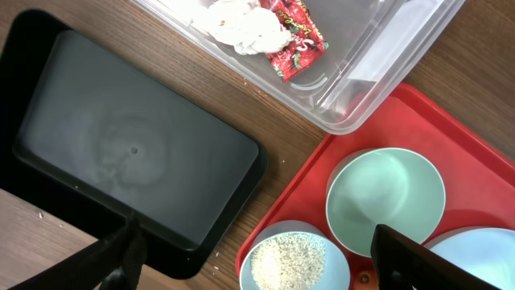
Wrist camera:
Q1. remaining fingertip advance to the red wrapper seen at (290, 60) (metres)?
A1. 0.201 m along the approach axis.

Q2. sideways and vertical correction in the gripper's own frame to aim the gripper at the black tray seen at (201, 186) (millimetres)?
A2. It's 66 mm left and 106 mm down.

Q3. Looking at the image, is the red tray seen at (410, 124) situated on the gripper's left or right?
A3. My answer: right.

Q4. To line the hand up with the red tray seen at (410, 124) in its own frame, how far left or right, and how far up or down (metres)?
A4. It's 0.171 m right and 0.034 m down.

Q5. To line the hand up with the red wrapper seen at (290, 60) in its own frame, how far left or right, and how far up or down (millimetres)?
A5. Go 33 mm right and 34 mm up.

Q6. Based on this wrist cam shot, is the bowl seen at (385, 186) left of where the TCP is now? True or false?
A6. false

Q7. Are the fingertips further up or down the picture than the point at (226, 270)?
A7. In the picture, the fingertips appear further up.

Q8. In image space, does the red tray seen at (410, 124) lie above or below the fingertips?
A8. The red tray seen at (410, 124) appears above the fingertips in the image.

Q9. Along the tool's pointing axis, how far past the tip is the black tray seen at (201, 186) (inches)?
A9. 7.3 in from the fingertips.

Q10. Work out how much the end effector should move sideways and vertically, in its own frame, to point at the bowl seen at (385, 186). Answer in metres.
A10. Shift 0.149 m right and 0.105 m down.

